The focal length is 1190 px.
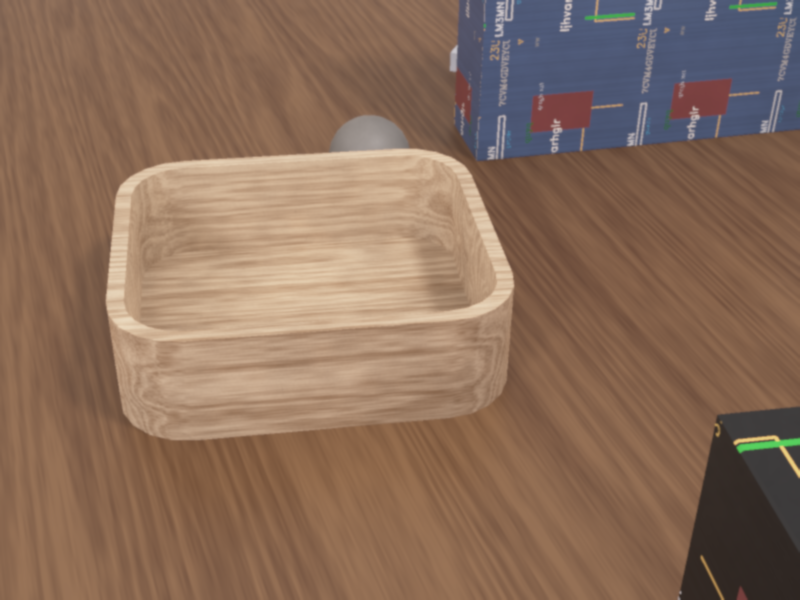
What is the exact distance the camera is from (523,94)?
2.519 ft

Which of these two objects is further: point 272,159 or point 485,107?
point 485,107

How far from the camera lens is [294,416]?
0.555 m

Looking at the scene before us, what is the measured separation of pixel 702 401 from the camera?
583 millimetres

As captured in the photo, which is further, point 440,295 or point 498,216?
point 498,216

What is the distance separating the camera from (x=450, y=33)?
38.36 inches

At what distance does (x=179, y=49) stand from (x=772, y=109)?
453mm

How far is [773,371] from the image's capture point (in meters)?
0.603

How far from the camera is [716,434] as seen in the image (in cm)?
31.6

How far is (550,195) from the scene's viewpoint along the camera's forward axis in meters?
0.752

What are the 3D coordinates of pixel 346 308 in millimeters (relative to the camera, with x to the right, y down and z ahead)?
(-29, 5, 639)

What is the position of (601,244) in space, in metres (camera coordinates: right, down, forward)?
(0.119, -0.033, 0.703)

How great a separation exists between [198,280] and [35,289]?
3.53 inches

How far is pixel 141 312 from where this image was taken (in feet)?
2.080

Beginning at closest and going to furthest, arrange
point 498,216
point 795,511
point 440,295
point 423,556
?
1. point 795,511
2. point 423,556
3. point 440,295
4. point 498,216

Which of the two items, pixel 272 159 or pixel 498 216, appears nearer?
pixel 272 159

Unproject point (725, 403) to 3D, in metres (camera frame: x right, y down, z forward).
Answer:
(0.160, 0.051, 0.581)

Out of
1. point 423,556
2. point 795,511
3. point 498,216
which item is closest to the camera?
point 795,511

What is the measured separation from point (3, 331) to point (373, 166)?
0.220 meters

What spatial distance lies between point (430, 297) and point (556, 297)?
70 millimetres

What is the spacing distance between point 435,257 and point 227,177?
0.415ft

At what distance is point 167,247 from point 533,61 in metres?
0.262

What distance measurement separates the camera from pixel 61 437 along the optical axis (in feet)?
1.819
